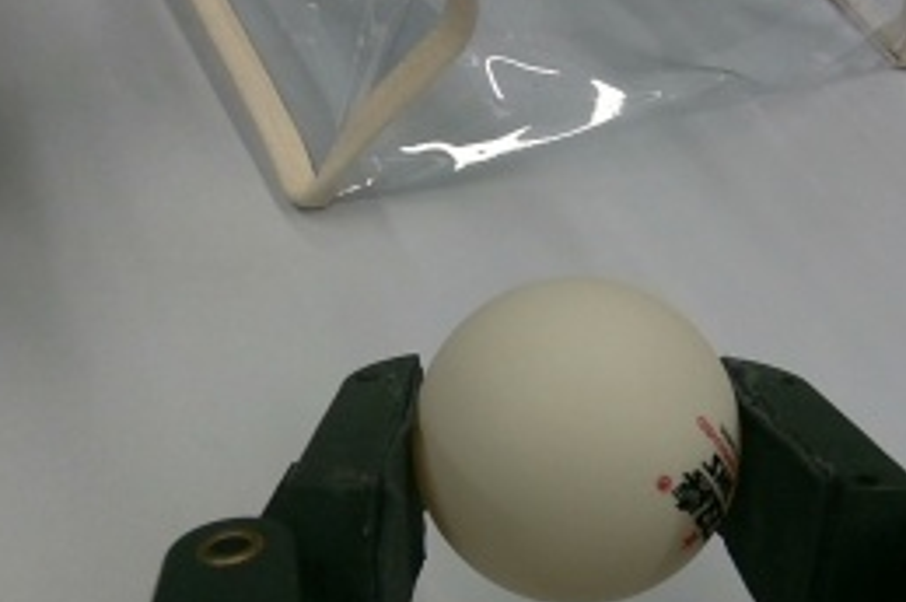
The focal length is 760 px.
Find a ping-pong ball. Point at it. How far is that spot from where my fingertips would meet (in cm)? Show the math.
Where the fingertips would meet: pixel (566, 418), depth ≈ 11.2 cm
Ping-pong ball: pixel (575, 435), depth ≈ 6.9 cm
Forward = object depth - fingertip depth = 6.9 - 11.2 = -4.3 cm
Right of the fingertips ≈ -0.3 cm
Down from the fingertips ≈ -0.1 cm
Straight-line distance = sqrt(forward^2 + right^2 + down^2) = sqrt((-4.3)^2 + (-0.3)^2 + (-0.1)^2) = 4.3 cm
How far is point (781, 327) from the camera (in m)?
0.219
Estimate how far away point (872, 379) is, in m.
0.214
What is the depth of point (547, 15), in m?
0.275
